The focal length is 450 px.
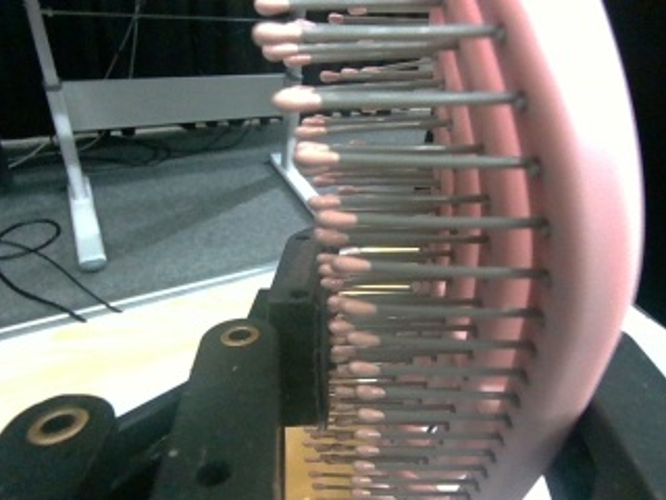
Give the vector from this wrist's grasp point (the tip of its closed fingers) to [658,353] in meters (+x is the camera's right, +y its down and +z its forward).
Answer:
(0.279, 0.086, 0.281)

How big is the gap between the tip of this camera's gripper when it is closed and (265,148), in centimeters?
197.2

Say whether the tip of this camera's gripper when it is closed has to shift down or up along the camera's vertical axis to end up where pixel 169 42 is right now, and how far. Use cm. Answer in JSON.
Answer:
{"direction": "up", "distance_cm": 68.7}

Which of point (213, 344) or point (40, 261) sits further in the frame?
point (40, 261)

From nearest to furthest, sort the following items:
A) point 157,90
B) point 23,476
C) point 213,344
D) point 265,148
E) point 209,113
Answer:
point 23,476 → point 213,344 → point 157,90 → point 209,113 → point 265,148

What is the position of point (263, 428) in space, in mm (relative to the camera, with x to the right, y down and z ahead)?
(-9, 22, 57)

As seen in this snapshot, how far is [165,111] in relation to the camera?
4.927 feet

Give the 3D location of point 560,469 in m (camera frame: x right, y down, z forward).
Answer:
(0.035, 0.034, 0.068)

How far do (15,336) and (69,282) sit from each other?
0.648ft

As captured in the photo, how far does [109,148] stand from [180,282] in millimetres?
865

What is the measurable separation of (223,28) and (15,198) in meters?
0.885

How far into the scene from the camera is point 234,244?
145.4 cm

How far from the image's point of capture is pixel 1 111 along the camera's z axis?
1452 mm

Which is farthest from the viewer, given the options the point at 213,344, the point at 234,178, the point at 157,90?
the point at 234,178

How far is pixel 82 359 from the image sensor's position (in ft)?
1.123

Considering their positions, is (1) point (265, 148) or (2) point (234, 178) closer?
(2) point (234, 178)

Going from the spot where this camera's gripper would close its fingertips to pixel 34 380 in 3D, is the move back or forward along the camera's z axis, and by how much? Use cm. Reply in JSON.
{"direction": "forward", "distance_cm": 21.3}

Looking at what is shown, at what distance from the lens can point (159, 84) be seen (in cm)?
143.8

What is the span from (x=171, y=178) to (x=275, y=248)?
56.8 centimetres

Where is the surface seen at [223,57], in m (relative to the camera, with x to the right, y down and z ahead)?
(-0.379, -0.671, 1.578)

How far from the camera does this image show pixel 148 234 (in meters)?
1.439

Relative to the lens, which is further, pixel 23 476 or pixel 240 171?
pixel 240 171

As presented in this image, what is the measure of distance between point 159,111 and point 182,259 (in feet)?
1.676

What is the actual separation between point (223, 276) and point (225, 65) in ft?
2.544

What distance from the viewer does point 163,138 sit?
1.960m

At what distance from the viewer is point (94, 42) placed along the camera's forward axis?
4.565 ft

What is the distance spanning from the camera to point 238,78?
1.559m
